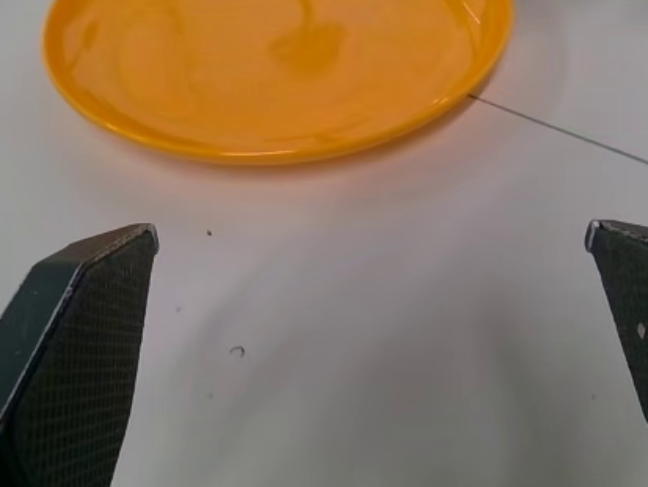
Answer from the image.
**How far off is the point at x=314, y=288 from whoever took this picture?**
19.6 centimeters, roughly.

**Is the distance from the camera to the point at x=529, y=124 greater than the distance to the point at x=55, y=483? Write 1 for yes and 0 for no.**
1

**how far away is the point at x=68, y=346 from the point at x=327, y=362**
Roughly 11.8 centimeters.

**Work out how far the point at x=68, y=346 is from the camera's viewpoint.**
Roughly 6.7 centimeters.

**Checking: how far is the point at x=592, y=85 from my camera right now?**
Somewhere near 26.0 centimeters.

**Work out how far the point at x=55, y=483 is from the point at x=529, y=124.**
Roughly 22.5 centimeters in a straight line.

